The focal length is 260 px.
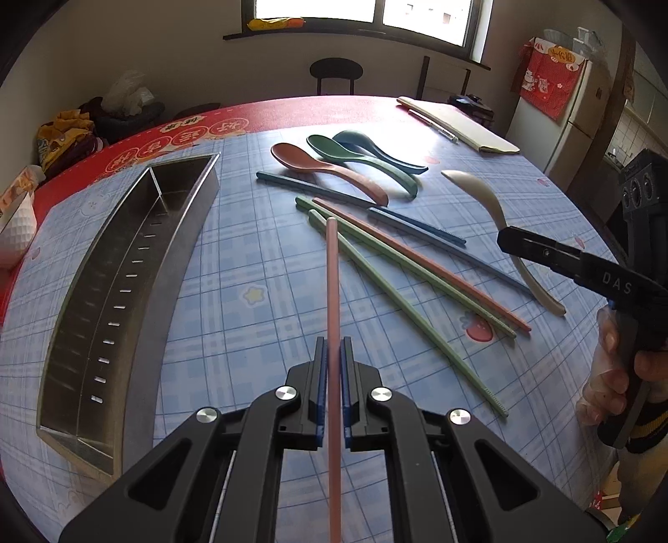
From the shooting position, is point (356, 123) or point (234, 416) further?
point (356, 123)

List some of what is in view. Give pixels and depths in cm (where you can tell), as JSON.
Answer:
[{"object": "pink spoon", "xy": [317, 165], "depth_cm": 25.8}, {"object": "pink chopstick", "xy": [331, 284]}, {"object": "fridge", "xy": [572, 121]}, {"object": "long steel utensil tray", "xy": [137, 267], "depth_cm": 18.1}, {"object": "black stool", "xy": [336, 69], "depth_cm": 89.6}]

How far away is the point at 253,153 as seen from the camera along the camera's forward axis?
29.7 centimetres

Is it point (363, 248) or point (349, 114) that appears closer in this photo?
point (363, 248)

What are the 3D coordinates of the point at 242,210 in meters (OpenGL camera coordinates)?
(-0.085, 0.064, -0.227)

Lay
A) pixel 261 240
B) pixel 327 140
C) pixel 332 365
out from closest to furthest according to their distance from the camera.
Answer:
pixel 332 365, pixel 261 240, pixel 327 140

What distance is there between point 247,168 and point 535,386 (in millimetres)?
358

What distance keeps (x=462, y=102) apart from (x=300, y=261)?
52.45 inches

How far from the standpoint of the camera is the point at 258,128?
355 mm

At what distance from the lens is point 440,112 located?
0.475 metres

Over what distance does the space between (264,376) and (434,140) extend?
42.6 centimetres

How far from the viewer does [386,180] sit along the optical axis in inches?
10.66

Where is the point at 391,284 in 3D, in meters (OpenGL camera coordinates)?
(0.044, -0.005, -0.186)

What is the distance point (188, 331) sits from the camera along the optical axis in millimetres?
154

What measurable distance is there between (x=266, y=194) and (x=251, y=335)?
148 millimetres

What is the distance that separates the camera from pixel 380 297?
18.0 centimetres

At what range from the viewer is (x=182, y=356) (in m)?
0.143

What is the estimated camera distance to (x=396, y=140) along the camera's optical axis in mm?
346
